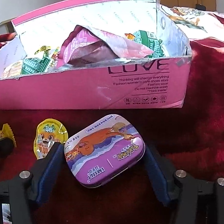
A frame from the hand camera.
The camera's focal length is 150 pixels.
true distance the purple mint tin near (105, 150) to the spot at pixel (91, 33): 8.1 centimetres
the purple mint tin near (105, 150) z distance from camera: 10.6 centimetres
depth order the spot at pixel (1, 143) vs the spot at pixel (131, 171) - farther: the spot at pixel (1, 143)
